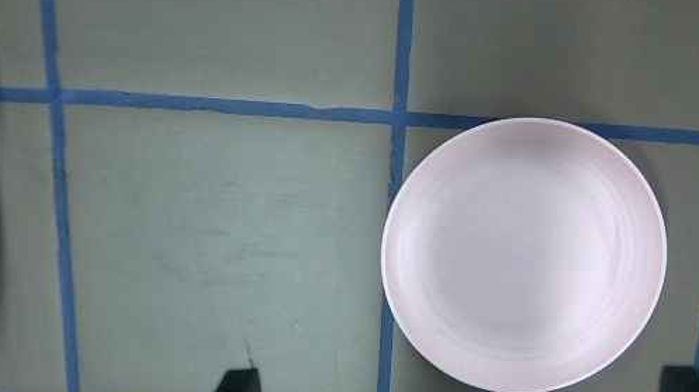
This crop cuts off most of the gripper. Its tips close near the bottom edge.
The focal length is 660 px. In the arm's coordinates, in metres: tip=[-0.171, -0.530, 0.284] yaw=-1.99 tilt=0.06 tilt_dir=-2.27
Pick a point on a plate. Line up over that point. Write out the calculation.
Plate: at (522, 246)
Where the gripper would land: (414, 188)
Gap right in the picture ≈ 0.077 m
Gap up in the picture ≈ -0.047 m
Picture right, in the arm's axes = (cos(yaw), sin(yaw)) = (cos(-1.99), sin(-1.99)) = (-0.407, -0.913)
Picture up, in the arm's axes = (-sin(yaw), cos(yaw)) = (0.913, -0.407)
Move = gap right × picture right + gap up × picture up = 0.077 × (-0.407, -0.913) + (-0.047) × (0.913, -0.407) = (-0.074, -0.051) m
Target = tip + move = (-0.171, -0.530) + (-0.074, -0.051) = (-0.245, -0.581) m
Length of the move = √((-0.074)² + (-0.051)²) = 0.090 m
Already lined up (within 0.02 m)? 0.090 ≥ 0.02, so no
